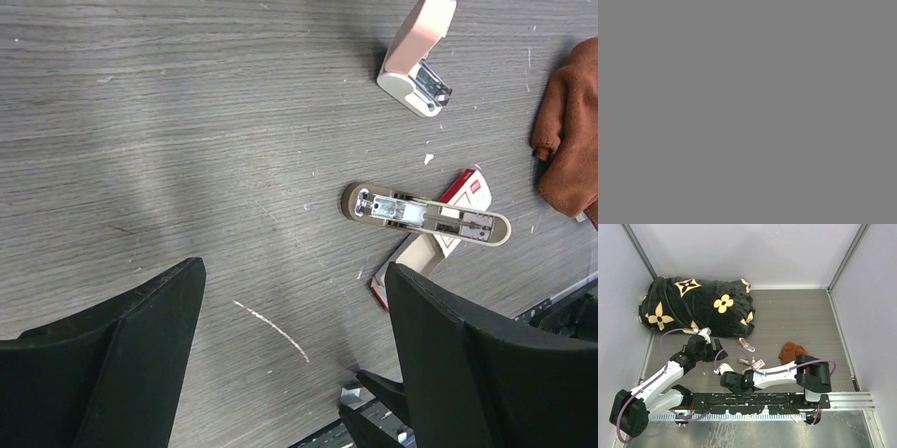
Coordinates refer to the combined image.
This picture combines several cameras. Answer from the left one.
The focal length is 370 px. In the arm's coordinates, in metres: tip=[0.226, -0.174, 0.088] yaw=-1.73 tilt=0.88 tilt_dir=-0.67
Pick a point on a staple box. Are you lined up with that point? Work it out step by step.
Staple box: pixel (464, 191)
Going straight down, the gripper lands at: (228, 236)
Error right in the picture: about 0.196 m
Error up in the picture: about 0.024 m
Picture right, in the arm's axes = (cos(yaw), sin(yaw)) = (cos(-1.73), sin(-1.73)) = (-0.159, -0.987)
Picture up, in the arm's axes = (-sin(yaw), cos(yaw)) = (0.987, -0.159)
Move = error right * picture right + error up * picture up = 0.196 * (-0.159, -0.987) + 0.024 * (0.987, -0.159) = (-0.007, -0.197) m
Goal = tip + move = (0.226, -0.174) + (-0.007, -0.197) = (0.219, -0.371) m
Length of the move = sqrt((-0.007)^2 + (-0.197)^2) = 0.197 m
Lined up (within 0.02 m)? 0.197 >= 0.02, so no
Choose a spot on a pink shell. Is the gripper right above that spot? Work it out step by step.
Pink shell: pixel (417, 51)
Going straight down, the gripper lands at: (228, 236)
Error right in the picture: about 0.089 m
Error up in the picture: about 0.104 m
Picture right, in the arm's axes = (cos(yaw), sin(yaw)) = (cos(-1.73), sin(-1.73)) = (-0.159, -0.987)
Picture up, in the arm's axes = (-sin(yaw), cos(yaw)) = (0.987, -0.159)
Move = error right * picture right + error up * picture up = 0.089 * (-0.159, -0.987) + 0.104 * (0.987, -0.159) = (0.088, -0.104) m
Goal = tip + move = (0.226, -0.174) + (0.088, -0.104) = (0.314, -0.278) m
Length of the move = sqrt(0.088^2 + (-0.104)^2) = 0.136 m
Lined up (within 0.02 m)? 0.136 >= 0.02, so no
